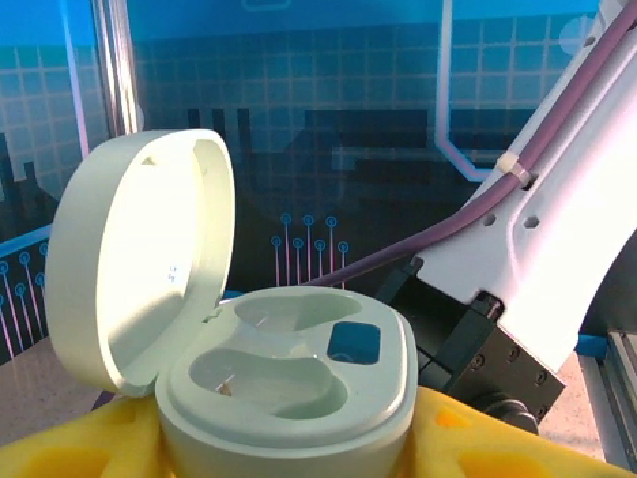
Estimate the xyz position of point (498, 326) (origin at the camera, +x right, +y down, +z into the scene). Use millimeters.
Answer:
(66, 32, 202)

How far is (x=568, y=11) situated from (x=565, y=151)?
51.3cm

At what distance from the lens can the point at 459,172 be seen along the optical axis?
73.0cm

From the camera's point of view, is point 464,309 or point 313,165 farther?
point 313,165

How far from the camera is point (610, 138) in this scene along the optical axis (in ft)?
0.700

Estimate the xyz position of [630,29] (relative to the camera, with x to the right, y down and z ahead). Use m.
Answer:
(0.132, -0.089, 0.231)

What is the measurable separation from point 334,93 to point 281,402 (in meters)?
0.706

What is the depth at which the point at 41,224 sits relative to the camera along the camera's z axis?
0.722 meters

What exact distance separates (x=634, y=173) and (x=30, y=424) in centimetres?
60.4

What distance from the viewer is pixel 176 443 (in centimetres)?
7.1

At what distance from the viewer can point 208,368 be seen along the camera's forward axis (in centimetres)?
8.3

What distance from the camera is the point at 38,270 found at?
72.4 centimetres

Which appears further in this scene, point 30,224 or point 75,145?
point 75,145

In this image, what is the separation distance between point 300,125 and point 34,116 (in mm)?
371

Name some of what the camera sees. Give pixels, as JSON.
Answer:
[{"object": "charging case", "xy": [279, 407]}]

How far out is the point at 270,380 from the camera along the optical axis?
8.2 cm

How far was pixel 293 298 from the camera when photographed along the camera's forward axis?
0.107 m

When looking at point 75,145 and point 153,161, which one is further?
point 75,145
